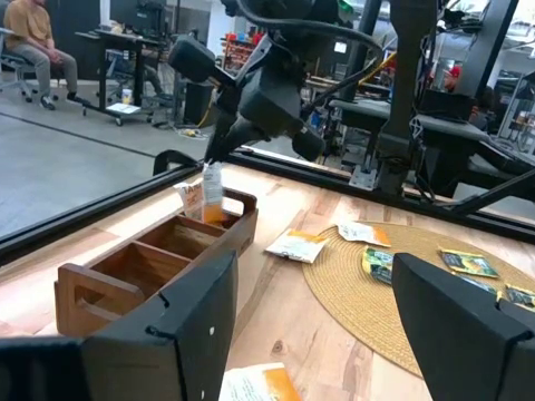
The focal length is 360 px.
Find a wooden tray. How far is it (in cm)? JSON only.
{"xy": [101, 289], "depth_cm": 28.6}
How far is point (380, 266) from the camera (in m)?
0.517
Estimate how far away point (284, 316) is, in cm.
40.5
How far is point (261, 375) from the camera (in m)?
0.333
